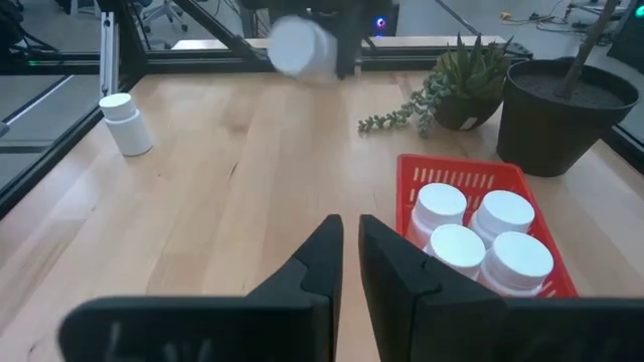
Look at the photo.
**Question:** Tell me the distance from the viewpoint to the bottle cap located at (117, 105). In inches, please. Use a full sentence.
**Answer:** Relative to the camera, the bottle cap located at (117, 105) sits at a depth of 14.9 in.

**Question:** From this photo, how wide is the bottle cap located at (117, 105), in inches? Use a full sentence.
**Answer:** The real-world width of the bottle cap located at (117, 105) is close to 1.4 in.

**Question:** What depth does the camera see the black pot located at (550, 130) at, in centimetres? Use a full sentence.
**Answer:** The black pot located at (550, 130) is at a depth of 33.3 cm.

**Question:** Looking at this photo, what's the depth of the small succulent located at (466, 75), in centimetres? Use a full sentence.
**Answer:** The camera is separated from the small succulent located at (466, 75) by 39.4 cm.

